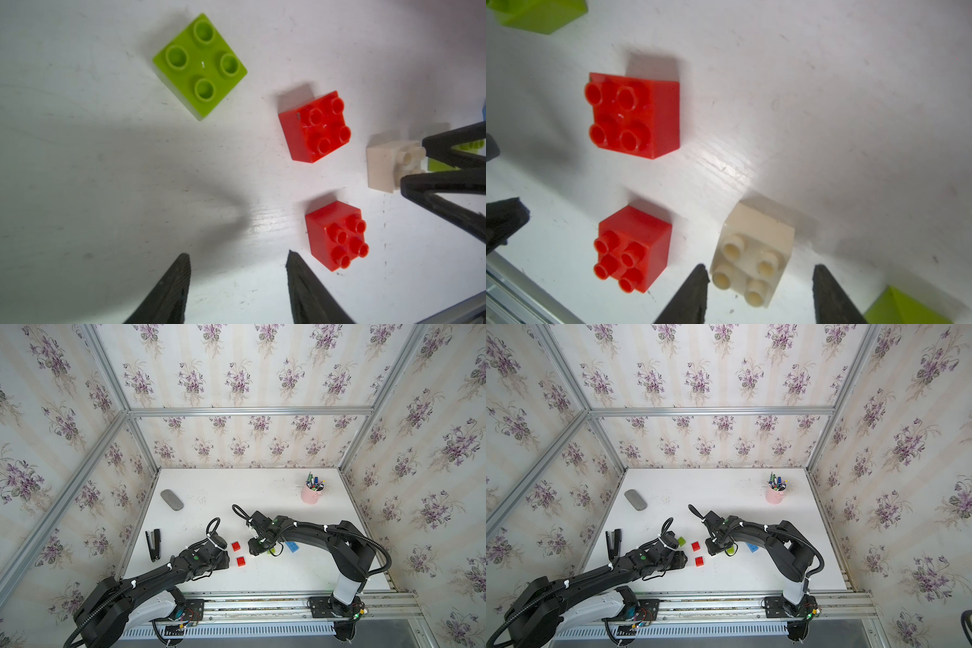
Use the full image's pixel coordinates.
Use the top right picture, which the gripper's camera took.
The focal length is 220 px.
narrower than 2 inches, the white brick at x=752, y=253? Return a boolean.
True
